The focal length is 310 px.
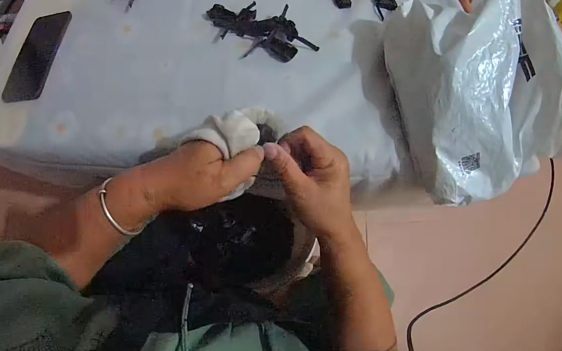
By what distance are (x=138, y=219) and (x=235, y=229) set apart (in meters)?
0.446

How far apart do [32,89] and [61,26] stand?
12.4 cm

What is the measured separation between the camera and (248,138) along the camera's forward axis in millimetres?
238

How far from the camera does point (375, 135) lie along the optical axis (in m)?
0.372

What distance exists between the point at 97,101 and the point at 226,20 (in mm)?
208

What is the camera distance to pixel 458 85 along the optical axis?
30.5 cm

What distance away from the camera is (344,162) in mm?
282

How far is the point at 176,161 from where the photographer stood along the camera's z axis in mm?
235

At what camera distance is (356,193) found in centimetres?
41.0

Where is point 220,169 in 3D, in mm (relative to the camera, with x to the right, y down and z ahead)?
(-48, -4, 237)

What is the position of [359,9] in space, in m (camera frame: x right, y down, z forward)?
(0.140, -0.274, 0.446)

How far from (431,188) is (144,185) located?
32.8 cm

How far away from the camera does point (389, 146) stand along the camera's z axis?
37.2cm

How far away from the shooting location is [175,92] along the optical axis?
1.124ft

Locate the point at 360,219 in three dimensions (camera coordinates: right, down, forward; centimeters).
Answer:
(24.0, 13.0, 89.1)

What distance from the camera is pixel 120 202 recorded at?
23.4 centimetres

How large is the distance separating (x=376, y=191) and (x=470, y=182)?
135 mm
